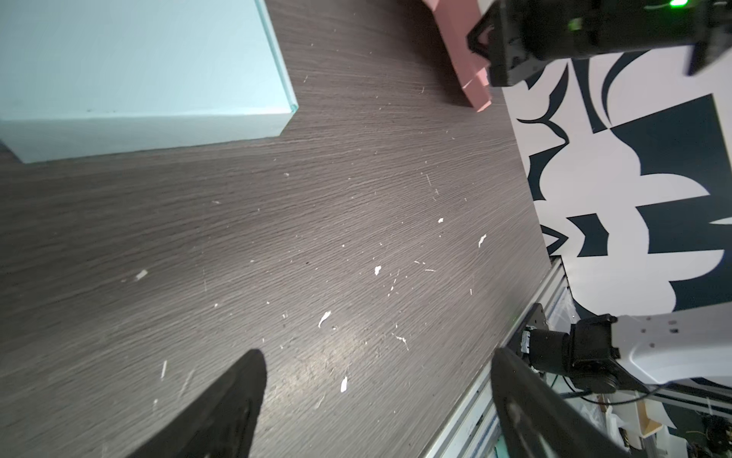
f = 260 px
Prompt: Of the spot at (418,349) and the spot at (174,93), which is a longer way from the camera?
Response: the spot at (418,349)

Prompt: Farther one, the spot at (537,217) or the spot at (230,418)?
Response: the spot at (537,217)

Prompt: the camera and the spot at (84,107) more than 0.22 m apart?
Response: nope

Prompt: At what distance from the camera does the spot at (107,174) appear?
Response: 0.159 m

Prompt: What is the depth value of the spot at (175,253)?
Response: 0.174 m

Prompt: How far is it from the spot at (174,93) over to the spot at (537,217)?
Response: 0.688 m

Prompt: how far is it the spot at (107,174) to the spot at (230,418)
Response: 0.166 m

